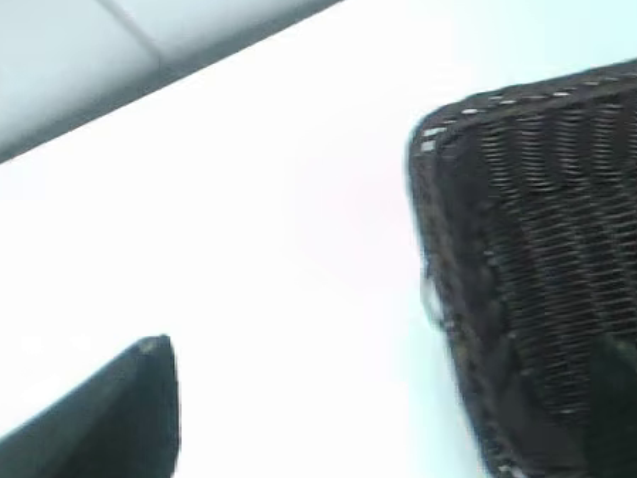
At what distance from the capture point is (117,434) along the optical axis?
9.9cm

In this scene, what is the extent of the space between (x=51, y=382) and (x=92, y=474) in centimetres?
37.8

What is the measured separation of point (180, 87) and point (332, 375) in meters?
0.213

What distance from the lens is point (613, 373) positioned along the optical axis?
10.3cm

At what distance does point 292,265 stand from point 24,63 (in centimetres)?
21.2

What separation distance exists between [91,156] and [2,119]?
2.87 inches

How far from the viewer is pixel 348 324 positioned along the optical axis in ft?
1.392

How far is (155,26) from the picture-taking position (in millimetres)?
460

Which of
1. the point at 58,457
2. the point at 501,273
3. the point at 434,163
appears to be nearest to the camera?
the point at 58,457

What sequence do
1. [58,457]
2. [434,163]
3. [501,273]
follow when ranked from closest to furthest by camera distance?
[58,457], [434,163], [501,273]

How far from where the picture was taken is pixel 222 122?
45.9 centimetres

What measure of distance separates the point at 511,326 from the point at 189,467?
204 mm

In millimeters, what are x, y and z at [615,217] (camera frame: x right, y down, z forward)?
(176, -12, 405)

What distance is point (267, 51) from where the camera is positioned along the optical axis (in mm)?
464

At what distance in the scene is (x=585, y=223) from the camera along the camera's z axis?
16.02 inches

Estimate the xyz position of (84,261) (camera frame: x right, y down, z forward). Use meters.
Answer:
(-0.147, 0.014, 0.454)

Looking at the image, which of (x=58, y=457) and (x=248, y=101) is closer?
(x=58, y=457)

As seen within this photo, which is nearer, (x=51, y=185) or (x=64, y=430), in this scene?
(x=64, y=430)

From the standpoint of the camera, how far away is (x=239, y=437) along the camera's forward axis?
0.422 metres

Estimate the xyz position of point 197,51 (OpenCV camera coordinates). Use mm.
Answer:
(-85, -132, 494)

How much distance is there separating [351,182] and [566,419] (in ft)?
0.613

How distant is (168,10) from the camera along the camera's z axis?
45.1 centimetres

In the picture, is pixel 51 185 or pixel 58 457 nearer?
pixel 58 457
